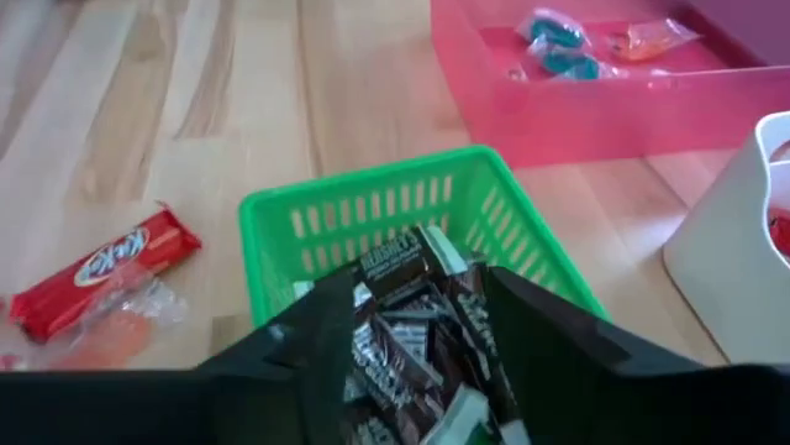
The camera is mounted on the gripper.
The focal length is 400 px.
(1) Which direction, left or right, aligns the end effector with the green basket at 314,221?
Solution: left
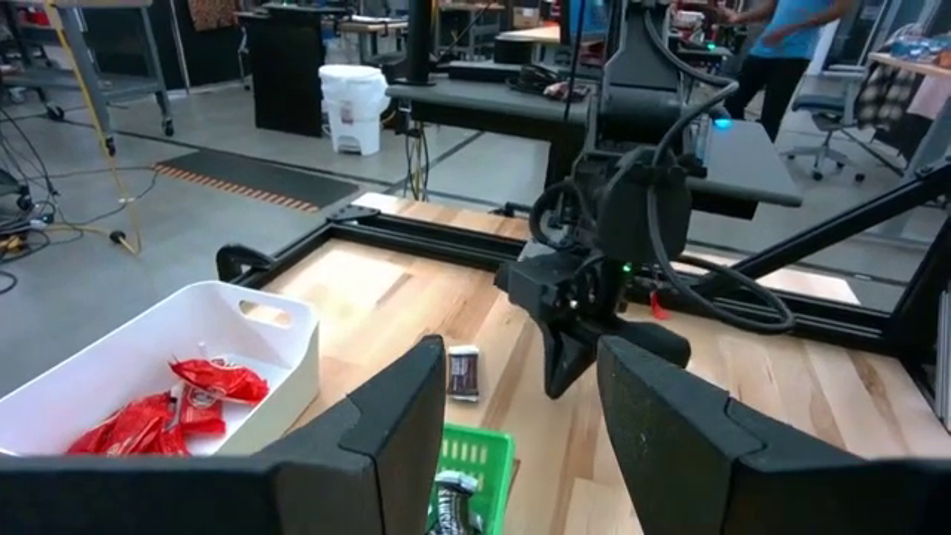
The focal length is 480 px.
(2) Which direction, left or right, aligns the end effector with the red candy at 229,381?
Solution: left
